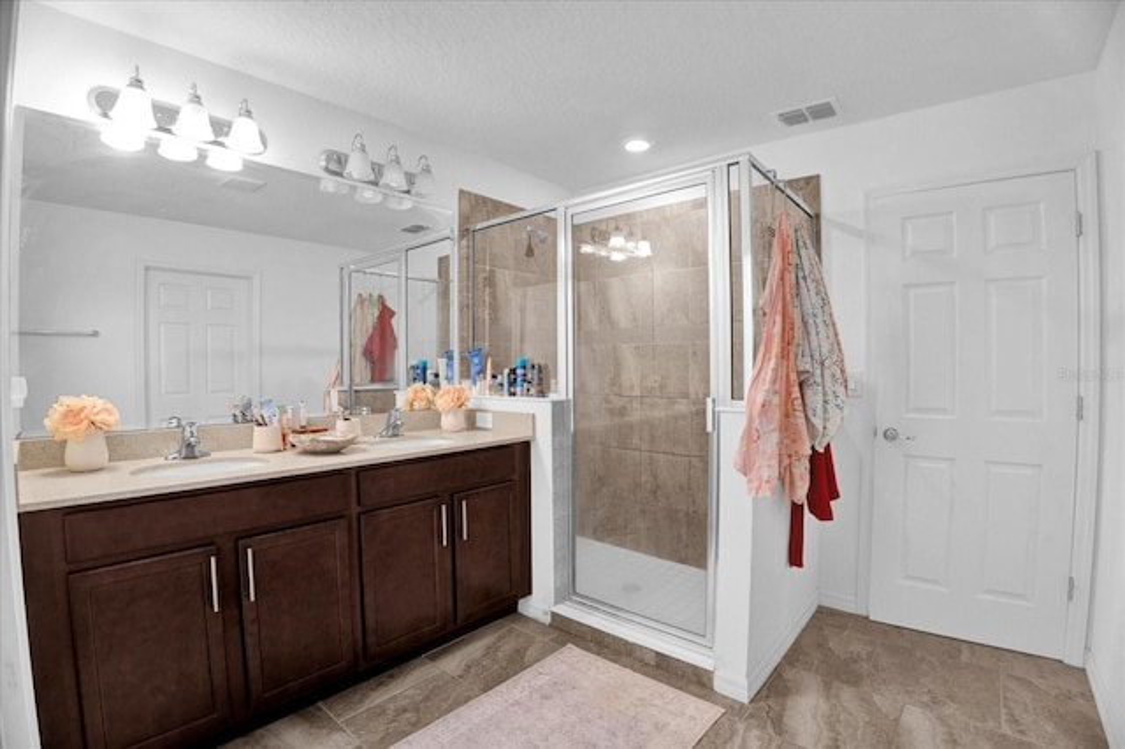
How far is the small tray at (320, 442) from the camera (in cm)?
222.3
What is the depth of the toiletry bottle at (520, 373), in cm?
291.8
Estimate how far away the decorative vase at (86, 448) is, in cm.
182.4
